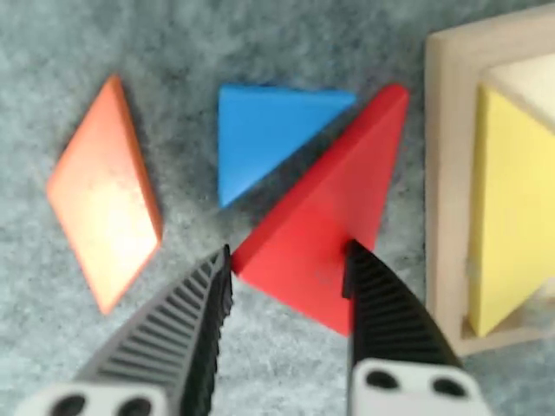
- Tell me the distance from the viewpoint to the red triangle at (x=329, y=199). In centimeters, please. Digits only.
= 13.2
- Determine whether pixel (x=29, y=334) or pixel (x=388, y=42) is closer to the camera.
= pixel (x=388, y=42)
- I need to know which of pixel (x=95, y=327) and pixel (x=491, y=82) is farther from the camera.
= pixel (x=95, y=327)
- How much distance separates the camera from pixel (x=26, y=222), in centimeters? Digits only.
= 14.5
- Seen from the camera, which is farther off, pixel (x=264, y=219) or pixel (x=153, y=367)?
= pixel (x=264, y=219)
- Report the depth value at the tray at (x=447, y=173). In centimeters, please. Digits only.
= 13.3
